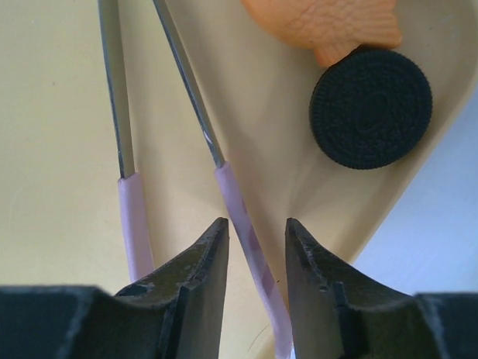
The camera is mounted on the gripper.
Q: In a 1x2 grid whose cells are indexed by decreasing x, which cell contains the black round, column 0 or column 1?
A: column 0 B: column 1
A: A
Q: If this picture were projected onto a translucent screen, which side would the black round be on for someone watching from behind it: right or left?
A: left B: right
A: A
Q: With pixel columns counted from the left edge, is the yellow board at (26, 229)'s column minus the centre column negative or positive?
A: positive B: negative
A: B
